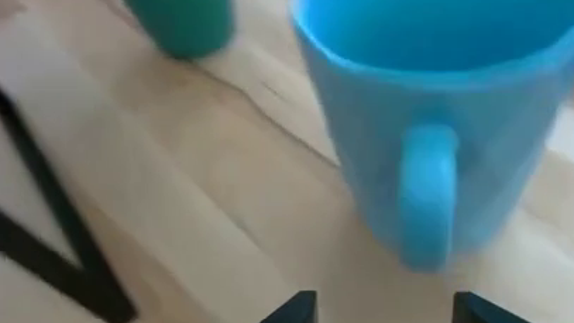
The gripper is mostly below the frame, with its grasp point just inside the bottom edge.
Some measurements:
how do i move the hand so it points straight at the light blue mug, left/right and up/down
right: 2.7 centimeters, up: 5.6 centimeters
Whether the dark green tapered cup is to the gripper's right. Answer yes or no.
no
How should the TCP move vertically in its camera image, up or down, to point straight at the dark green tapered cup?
up
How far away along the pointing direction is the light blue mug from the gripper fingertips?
10.6 centimeters
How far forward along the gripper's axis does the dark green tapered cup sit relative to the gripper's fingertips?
19.0 centimeters
